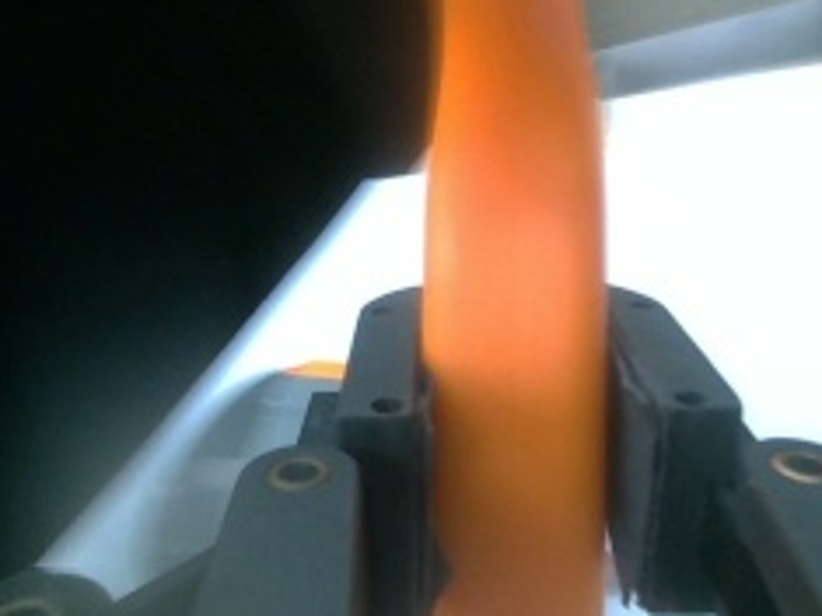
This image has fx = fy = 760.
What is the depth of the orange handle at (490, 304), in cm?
8.9
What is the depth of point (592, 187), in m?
0.090
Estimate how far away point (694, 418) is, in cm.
7.5
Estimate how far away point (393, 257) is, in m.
0.474
